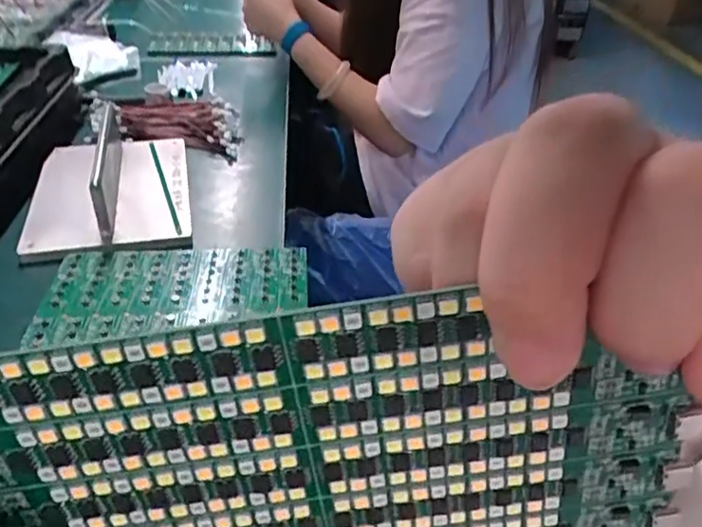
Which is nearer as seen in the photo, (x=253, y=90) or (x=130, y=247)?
(x=130, y=247)

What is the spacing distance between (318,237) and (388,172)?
149 mm

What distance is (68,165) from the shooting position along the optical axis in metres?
0.632

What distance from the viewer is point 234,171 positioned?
26.41 inches

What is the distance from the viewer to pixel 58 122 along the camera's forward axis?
27.35 inches

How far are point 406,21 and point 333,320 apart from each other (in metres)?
0.867

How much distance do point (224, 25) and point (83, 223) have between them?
613 millimetres

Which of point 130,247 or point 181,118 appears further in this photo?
point 181,118

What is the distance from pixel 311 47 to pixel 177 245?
424 millimetres

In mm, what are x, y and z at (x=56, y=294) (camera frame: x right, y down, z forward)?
(-224, 23, 479)

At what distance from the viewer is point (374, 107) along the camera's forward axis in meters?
0.832

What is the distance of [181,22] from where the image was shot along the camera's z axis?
0.987 metres

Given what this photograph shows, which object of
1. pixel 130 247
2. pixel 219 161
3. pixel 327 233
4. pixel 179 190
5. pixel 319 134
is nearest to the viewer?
pixel 130 247

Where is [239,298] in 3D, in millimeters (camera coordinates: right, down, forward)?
(-84, 26, 476)

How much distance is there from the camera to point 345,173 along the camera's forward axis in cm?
99.3

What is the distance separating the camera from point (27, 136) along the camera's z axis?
0.624 metres

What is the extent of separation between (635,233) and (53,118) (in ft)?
2.320

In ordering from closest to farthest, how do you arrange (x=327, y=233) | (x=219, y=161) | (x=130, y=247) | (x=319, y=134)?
(x=130, y=247), (x=219, y=161), (x=327, y=233), (x=319, y=134)

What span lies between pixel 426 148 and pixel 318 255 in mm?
221

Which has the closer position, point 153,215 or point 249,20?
point 153,215

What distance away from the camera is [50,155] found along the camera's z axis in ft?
2.172

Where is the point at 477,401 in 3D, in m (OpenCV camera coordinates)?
(0.026, 0.029, 0.130)

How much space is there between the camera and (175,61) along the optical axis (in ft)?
3.048
